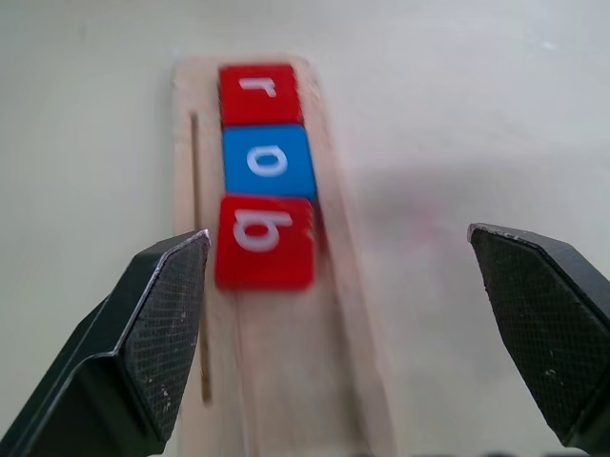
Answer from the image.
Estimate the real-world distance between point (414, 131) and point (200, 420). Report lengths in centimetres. 13
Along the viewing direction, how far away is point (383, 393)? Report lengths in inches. 4
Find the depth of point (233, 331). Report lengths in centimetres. 11
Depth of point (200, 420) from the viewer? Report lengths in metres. 0.10
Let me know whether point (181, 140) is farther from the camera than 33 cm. Nope
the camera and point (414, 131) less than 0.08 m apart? Nope
